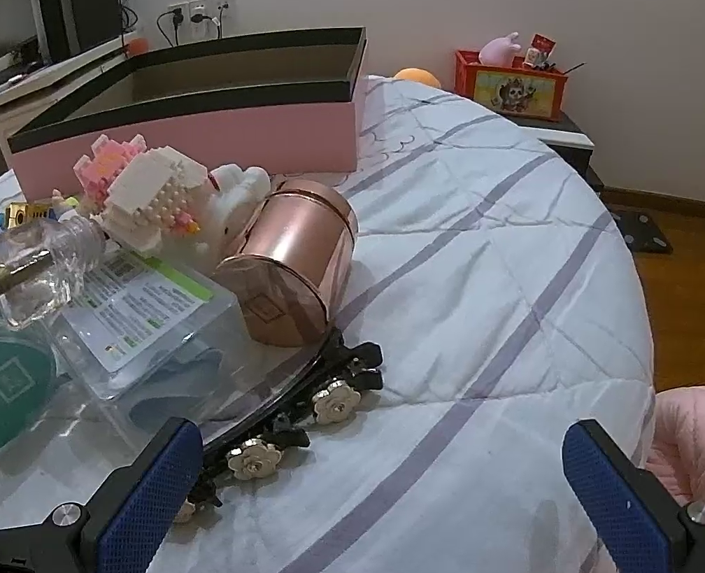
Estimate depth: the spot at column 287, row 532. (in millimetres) 103 millimetres
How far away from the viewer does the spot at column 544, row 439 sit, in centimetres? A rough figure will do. 12 centimetres
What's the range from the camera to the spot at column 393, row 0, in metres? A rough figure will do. 1.14 metres
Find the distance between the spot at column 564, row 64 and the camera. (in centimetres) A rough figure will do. 122 centimetres
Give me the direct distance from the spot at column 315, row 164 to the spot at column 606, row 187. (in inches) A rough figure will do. 66 inches
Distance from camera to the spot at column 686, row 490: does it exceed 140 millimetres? yes
